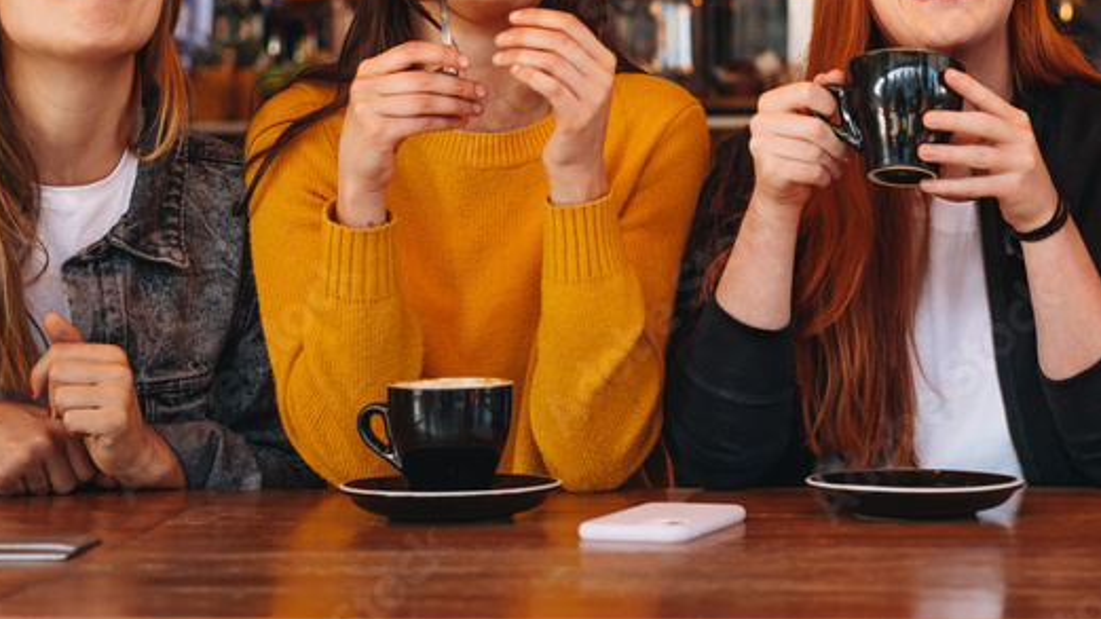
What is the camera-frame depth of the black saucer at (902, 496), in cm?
146.5
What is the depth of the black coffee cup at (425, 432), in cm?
150.9
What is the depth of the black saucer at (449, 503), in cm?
148.3
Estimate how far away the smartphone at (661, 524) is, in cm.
139.1
